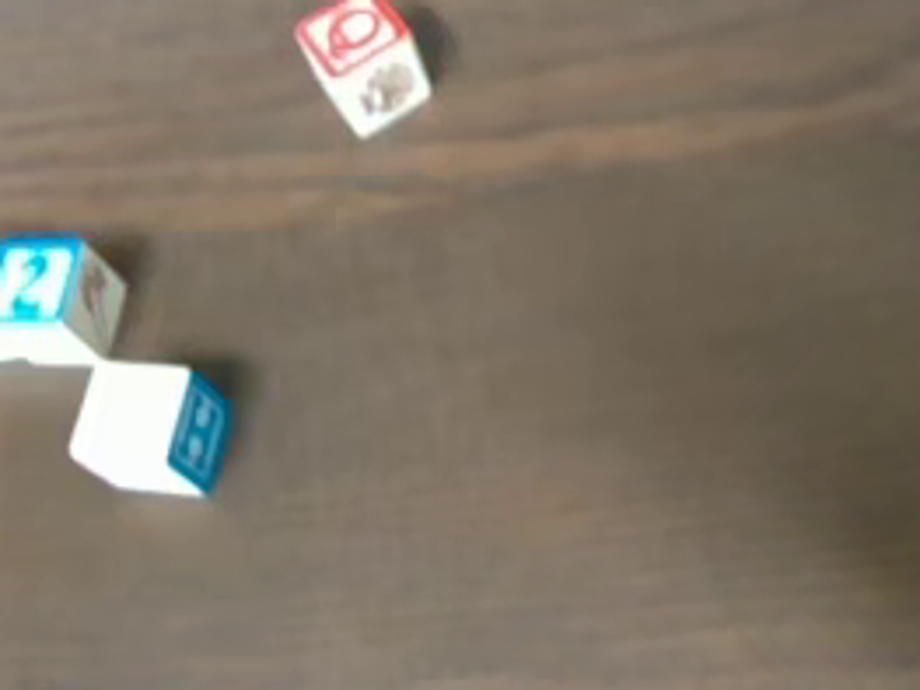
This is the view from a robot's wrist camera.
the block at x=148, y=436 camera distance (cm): 32
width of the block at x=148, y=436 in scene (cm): 4
